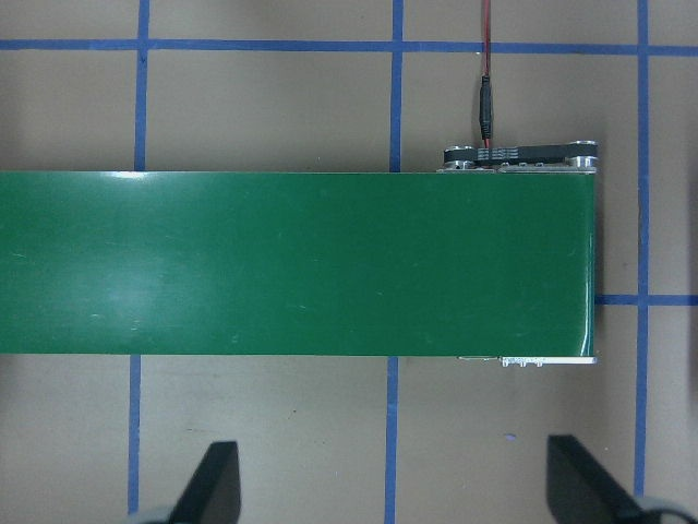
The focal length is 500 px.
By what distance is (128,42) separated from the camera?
0.473m

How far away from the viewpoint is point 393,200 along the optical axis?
16.14 inches

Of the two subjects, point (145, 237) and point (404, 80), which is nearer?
point (145, 237)

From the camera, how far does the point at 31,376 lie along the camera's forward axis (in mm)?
474

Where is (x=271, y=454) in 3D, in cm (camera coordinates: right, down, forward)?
(-7.8, 18.2, 47.5)

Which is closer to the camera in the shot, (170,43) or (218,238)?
(218,238)

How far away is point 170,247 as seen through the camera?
1.349ft

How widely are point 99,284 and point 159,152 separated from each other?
5.47 inches

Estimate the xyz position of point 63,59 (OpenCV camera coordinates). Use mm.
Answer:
(-272, -190, 472)

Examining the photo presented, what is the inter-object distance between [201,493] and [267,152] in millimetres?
394

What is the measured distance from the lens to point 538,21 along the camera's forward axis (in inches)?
18.70

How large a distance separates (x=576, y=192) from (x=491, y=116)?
115 mm

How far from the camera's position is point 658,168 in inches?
18.76

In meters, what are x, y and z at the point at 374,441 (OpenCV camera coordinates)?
(0.020, 0.170, 0.476)

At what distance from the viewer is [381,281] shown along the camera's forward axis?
41.1 centimetres

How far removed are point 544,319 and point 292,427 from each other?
24.8 centimetres

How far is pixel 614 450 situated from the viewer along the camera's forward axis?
477 mm

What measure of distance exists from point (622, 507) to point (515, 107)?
427 mm

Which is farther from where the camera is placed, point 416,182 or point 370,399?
point 370,399

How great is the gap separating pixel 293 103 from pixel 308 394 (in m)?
0.275

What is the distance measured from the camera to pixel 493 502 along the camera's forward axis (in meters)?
0.477
